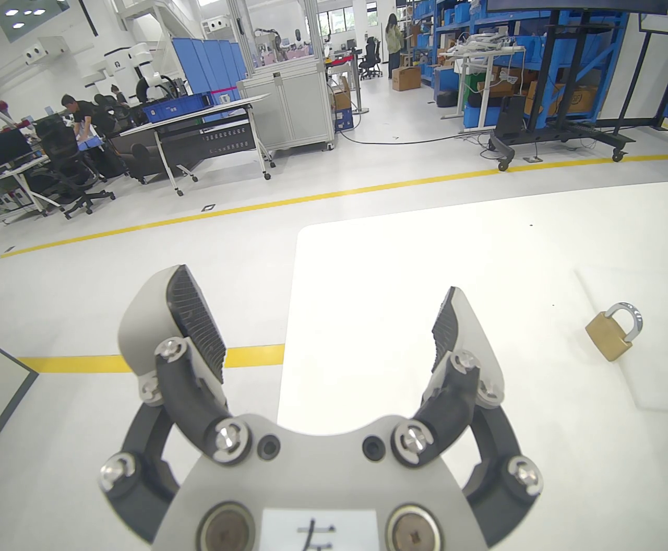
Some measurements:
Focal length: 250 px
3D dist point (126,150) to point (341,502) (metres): 3.94
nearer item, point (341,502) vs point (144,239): point (341,502)
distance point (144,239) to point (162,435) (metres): 2.46
